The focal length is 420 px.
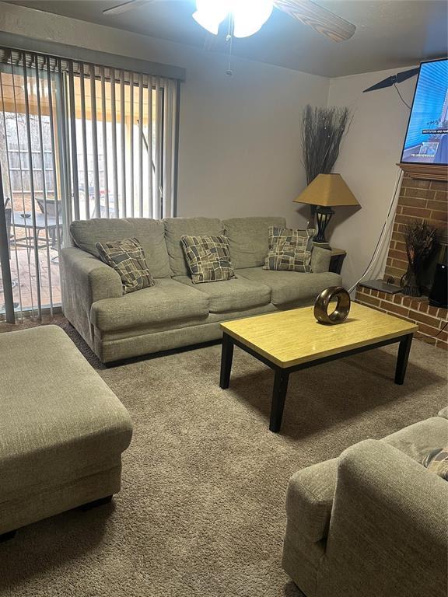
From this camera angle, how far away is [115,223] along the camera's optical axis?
3.42m

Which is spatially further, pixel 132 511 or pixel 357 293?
pixel 357 293

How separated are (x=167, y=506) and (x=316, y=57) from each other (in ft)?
12.9

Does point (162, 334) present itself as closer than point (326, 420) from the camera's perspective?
No

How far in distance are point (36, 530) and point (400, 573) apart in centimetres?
132

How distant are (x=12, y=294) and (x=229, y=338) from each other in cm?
201

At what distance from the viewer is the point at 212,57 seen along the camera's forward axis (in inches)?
154

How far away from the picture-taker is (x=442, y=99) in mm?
3578

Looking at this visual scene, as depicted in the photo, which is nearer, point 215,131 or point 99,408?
point 99,408

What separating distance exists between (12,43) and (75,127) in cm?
67

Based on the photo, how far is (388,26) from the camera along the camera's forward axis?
293 cm

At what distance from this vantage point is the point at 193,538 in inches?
64.4

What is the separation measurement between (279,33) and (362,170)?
6.23 feet

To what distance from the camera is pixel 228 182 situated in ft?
14.5

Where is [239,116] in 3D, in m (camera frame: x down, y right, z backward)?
(-1.84, 0.15, -4.27)

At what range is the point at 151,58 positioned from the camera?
360 centimetres

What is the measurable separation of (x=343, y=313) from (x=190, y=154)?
7.40 ft

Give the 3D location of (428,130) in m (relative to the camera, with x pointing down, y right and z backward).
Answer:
(-1.48, 1.81, -3.72)

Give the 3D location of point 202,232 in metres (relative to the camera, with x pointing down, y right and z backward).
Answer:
(-0.60, -0.19, -3.80)

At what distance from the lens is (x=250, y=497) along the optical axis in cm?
186

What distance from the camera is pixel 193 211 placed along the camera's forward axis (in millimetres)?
4273

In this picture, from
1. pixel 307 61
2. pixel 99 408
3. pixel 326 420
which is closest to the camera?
pixel 99 408

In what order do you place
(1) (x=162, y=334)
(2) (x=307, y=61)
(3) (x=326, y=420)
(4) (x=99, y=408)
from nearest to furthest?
(4) (x=99, y=408), (3) (x=326, y=420), (1) (x=162, y=334), (2) (x=307, y=61)
